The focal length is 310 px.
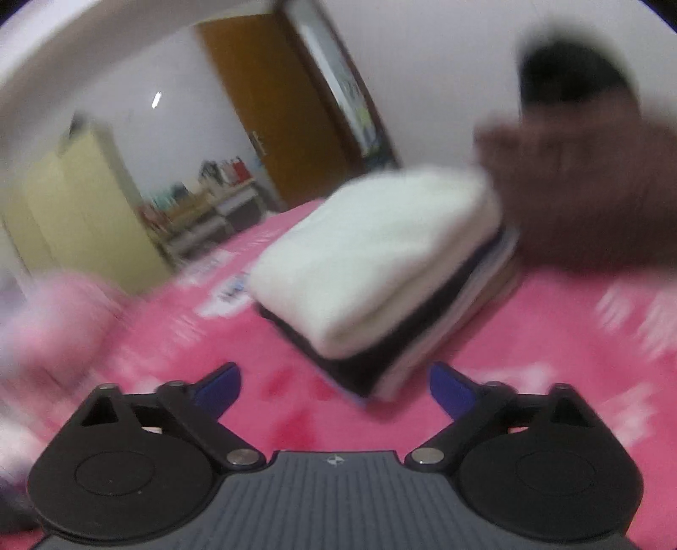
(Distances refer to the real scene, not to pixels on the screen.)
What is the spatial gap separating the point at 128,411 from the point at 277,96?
8.203 feet

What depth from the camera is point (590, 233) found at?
203 mm

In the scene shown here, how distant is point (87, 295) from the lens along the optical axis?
0.864 m

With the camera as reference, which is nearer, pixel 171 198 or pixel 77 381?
pixel 77 381

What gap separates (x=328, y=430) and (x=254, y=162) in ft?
7.124

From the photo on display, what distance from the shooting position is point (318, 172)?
91.66 inches

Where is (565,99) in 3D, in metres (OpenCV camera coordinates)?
(0.232, -0.193, 0.209)

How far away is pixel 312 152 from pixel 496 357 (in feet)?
7.710

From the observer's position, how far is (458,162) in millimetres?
1328

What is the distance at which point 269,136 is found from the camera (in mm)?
2041

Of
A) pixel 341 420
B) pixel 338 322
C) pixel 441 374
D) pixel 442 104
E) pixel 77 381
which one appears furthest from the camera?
pixel 442 104

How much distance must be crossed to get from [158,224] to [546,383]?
2.320 m

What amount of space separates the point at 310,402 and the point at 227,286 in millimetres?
535

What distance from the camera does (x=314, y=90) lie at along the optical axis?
2230 mm

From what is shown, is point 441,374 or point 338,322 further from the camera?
point 338,322

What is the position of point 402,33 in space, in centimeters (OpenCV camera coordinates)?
(30.3, -116.5, 105.3)

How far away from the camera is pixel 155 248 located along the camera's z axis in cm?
193.9

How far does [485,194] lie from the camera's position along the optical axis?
0.248 metres

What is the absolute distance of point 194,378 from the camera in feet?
1.492

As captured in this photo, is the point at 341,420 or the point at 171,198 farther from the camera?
the point at 171,198

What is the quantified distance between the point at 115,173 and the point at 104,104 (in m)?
0.763

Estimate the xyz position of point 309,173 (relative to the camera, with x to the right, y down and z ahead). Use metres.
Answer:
(-0.198, -0.884, 2.280)

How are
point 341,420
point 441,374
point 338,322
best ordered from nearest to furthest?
1. point 441,374
2. point 338,322
3. point 341,420
